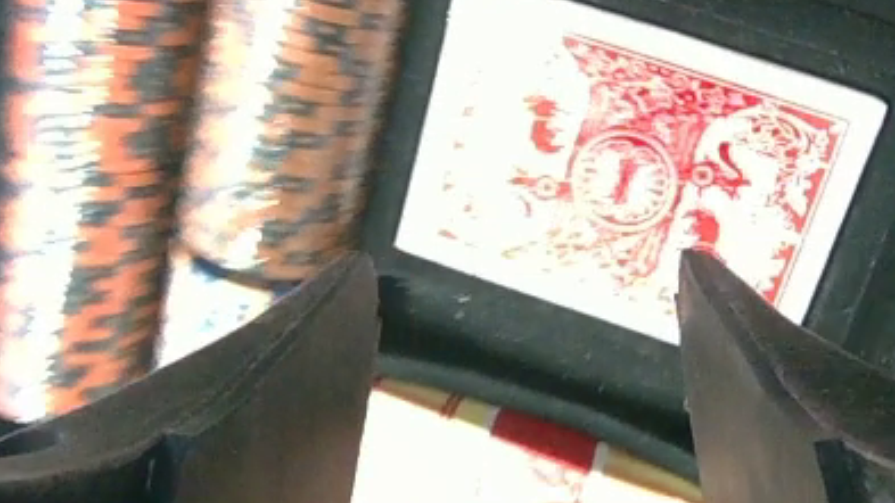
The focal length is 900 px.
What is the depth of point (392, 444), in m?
0.22
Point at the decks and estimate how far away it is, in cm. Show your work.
Location: (636, 174)
Endpoints: (429, 109), (834, 238)
Size in pixels = √((834 - 429)² + (238 - 109)²) = 425 px
Physical size ≈ 9.1 cm
Depth = focal length · physical size / size in pixels = 900 · 9.1 / 425 = 19.3 cm
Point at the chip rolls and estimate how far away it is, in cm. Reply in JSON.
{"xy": [169, 151], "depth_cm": 20.2}
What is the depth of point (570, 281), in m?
0.20
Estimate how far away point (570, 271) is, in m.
0.20
